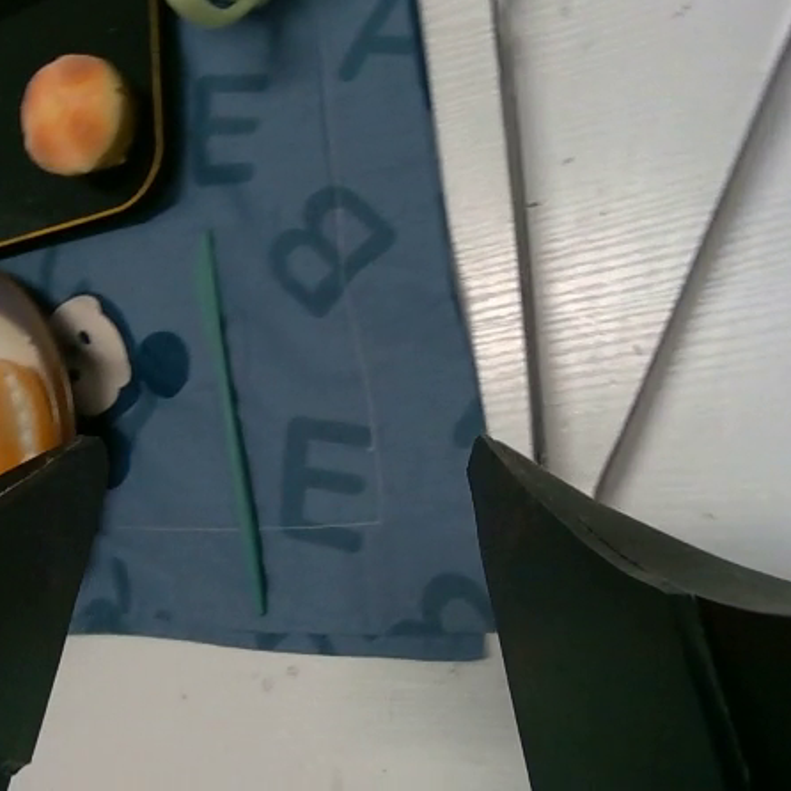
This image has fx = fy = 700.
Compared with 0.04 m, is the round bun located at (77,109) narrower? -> no
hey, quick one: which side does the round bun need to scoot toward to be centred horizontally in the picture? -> right
